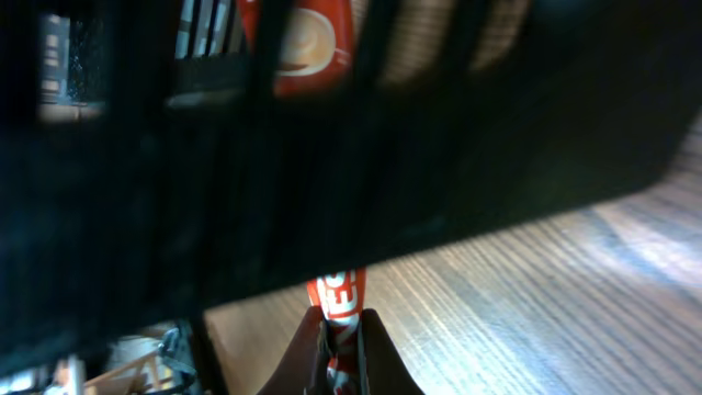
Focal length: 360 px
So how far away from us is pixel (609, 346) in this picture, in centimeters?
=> 14.4cm
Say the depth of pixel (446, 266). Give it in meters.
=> 0.201m
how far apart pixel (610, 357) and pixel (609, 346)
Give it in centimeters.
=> 0.4cm
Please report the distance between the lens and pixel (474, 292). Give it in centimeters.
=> 18.8cm
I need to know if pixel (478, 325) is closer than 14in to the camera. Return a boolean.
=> true
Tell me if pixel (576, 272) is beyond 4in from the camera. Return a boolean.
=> true
